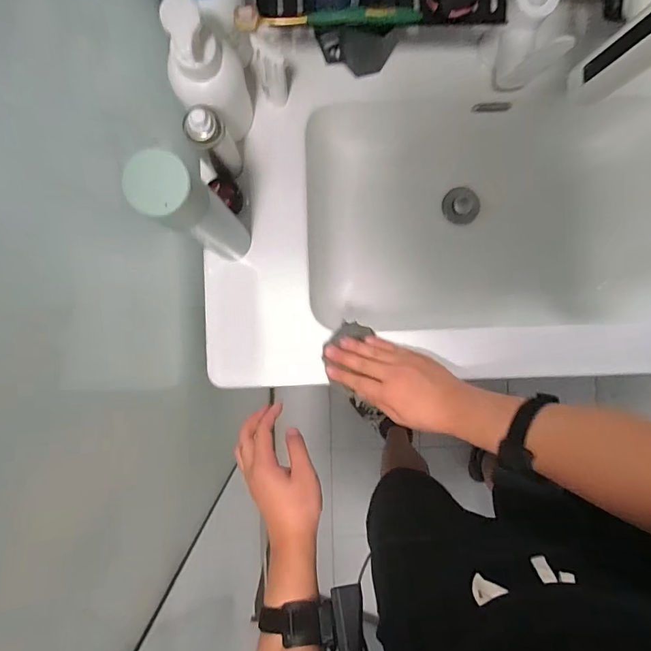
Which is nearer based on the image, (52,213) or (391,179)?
(52,213)

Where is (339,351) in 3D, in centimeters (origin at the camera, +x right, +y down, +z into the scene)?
(1.9, 3.5, 54.5)

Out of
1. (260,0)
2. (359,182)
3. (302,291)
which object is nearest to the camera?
(260,0)

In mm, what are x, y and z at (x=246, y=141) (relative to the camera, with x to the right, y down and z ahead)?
(-106, -246, 549)

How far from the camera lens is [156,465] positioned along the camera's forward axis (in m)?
0.522

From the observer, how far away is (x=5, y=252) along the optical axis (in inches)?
15.25

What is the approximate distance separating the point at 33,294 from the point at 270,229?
0.921 feet

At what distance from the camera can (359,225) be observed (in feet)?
2.270

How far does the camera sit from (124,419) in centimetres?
49.9

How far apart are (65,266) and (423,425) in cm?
44.7

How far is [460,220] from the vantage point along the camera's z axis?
0.705 meters

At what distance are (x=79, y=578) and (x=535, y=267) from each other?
754 mm

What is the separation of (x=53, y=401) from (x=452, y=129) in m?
0.640

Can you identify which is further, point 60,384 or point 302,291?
point 302,291

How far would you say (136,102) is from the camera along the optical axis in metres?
0.481

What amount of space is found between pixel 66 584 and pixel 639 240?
2.722 feet

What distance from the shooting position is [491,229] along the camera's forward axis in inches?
27.61

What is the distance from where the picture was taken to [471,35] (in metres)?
0.534

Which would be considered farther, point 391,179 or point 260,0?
point 391,179

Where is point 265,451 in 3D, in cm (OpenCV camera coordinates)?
(-7.0, 14.7, 47.5)

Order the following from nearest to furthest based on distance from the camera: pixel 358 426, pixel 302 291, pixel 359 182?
pixel 302 291, pixel 359 182, pixel 358 426

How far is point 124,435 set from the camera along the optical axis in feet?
1.625

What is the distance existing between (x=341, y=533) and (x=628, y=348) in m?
1.063
